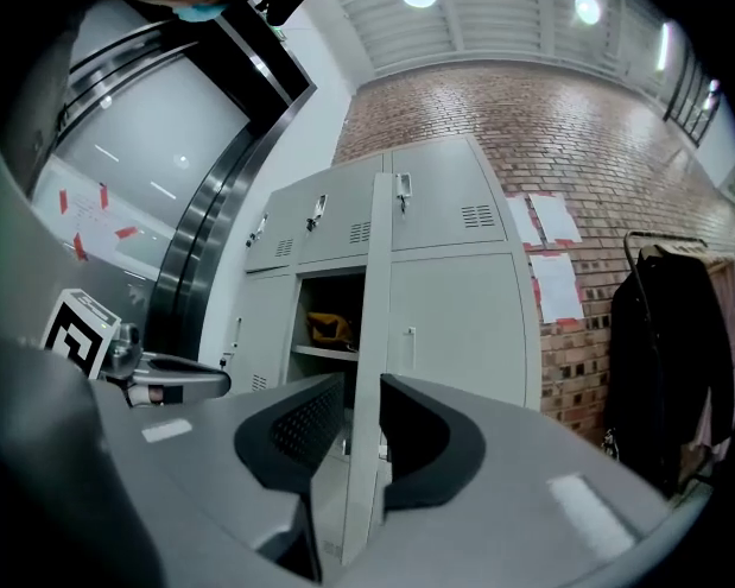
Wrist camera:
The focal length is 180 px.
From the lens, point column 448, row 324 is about 31.5 cm away.
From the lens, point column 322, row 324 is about 52.0 cm away.
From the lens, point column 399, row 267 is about 38.9 cm away.
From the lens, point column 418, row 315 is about 34.3 cm away.
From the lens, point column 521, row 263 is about 28.3 cm away.
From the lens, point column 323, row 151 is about 130.5 cm away.
